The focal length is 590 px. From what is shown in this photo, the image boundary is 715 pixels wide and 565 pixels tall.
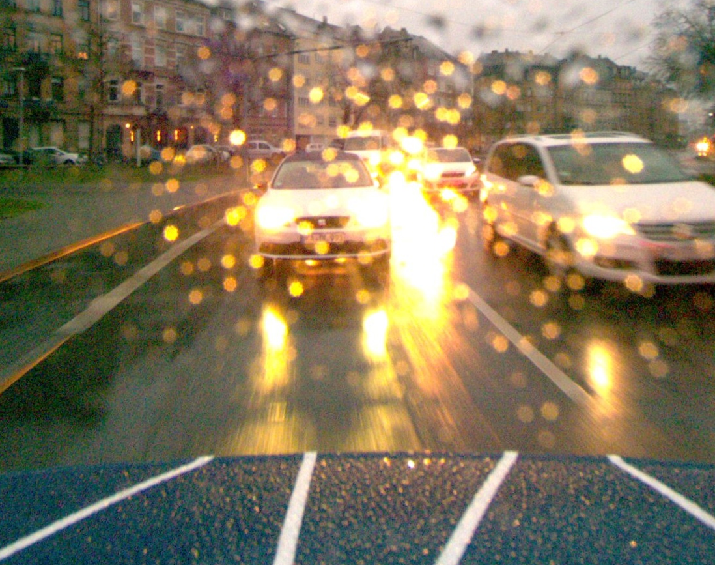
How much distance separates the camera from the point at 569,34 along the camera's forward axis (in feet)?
73.6

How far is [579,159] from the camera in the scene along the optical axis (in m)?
7.09

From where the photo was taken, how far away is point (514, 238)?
7875 mm

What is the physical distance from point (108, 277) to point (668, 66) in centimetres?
5988

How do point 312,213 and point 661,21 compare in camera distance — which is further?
point 661,21

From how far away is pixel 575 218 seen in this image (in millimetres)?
6131

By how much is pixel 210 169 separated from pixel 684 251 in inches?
1251

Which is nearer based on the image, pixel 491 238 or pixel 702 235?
pixel 702 235

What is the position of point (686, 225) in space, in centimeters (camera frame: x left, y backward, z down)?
(-306, -583, -58)

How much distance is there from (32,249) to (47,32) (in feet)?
143

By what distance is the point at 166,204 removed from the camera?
1646cm

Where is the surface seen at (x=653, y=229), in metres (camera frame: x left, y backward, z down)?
(-2.73, -5.78, -0.55)

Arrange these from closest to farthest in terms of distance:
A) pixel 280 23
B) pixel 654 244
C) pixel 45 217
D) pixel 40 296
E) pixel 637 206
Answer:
pixel 654 244, pixel 637 206, pixel 40 296, pixel 45 217, pixel 280 23

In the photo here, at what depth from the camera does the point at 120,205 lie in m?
15.8

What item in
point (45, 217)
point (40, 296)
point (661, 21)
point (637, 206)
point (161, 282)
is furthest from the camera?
point (661, 21)

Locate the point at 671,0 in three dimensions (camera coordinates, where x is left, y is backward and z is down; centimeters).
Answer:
(-3033, -5546, -2721)

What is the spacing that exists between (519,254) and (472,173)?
9560mm

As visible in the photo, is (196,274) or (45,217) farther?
(45,217)

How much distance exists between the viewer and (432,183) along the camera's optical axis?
16885mm

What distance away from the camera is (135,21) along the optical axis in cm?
4926

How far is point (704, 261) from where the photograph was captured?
5.67 metres

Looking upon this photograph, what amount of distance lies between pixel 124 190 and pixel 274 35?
51.5m

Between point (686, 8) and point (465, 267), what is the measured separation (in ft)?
205
